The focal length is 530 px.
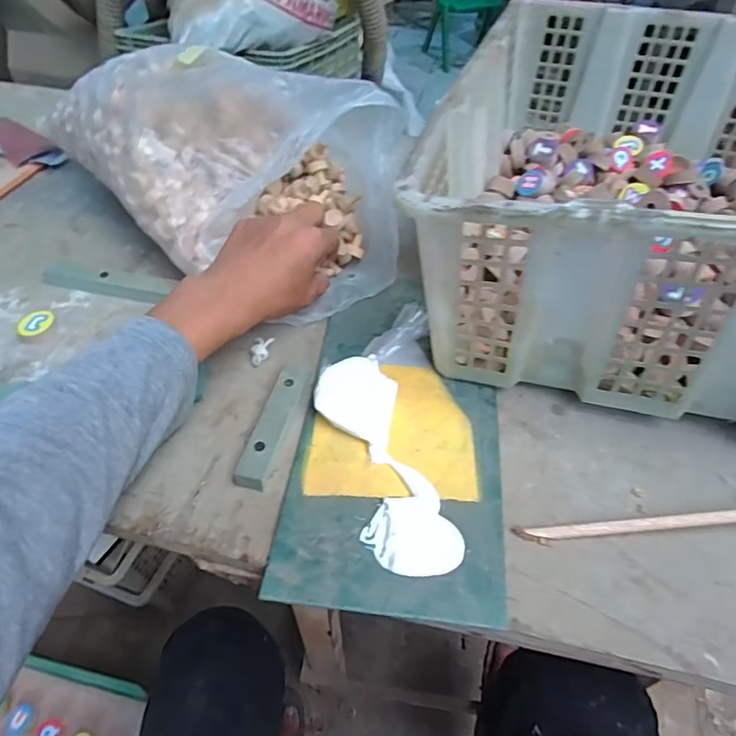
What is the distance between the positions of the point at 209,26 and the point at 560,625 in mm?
1113

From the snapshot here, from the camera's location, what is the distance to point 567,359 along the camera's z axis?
15.42 inches

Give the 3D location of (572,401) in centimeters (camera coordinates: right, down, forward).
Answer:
(16.1, 2.6, 41.9)

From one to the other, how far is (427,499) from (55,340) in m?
0.35

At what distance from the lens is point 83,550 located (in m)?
0.30

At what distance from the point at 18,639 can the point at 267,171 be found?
1.165 feet

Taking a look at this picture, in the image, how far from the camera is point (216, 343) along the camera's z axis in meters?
0.37

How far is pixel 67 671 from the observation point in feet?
2.37

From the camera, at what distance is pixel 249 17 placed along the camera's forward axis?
39.94 inches

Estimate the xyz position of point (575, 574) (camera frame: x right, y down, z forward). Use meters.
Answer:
(0.129, 0.128, 0.332)

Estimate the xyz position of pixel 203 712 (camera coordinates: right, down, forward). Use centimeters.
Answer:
(-14.9, 31.0, 48.1)

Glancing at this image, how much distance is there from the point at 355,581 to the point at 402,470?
83mm

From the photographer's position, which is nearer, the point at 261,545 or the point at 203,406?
the point at 261,545

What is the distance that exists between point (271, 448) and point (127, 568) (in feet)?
2.04

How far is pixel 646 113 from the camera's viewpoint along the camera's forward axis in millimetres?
625

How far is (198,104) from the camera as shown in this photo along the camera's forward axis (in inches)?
19.21

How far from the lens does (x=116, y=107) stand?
48.3 cm

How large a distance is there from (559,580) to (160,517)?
25.9cm

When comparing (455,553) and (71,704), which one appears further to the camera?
(71,704)

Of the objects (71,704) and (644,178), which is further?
(71,704)

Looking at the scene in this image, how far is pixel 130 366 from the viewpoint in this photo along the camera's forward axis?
0.32 m

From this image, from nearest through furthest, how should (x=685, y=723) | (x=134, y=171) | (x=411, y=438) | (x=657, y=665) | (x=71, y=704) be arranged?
(x=657, y=665), (x=411, y=438), (x=134, y=171), (x=71, y=704), (x=685, y=723)

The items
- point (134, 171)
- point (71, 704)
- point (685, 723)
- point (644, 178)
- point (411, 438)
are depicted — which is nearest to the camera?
point (411, 438)
